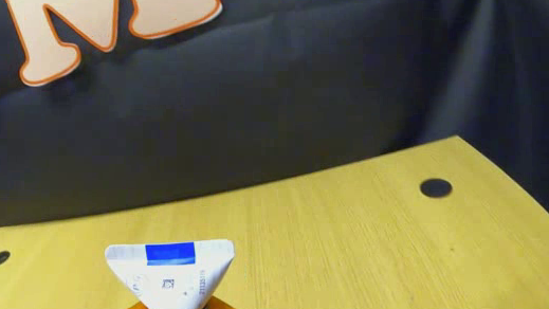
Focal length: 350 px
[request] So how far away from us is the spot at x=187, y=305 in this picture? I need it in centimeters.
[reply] 10.7 centimeters
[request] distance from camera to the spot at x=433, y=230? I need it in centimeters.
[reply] 44.3 centimeters
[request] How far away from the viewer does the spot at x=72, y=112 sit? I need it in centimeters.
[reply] 49.9 centimeters
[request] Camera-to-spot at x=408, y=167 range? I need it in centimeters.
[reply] 60.4 centimeters
